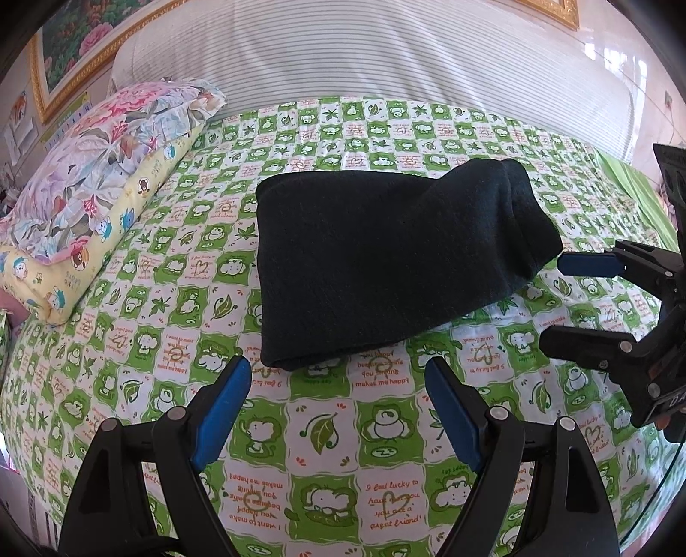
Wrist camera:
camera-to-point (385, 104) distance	38.1 centimeters
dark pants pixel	(386, 266)
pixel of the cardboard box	no cardboard box in this image
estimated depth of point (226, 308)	20.7 centimeters
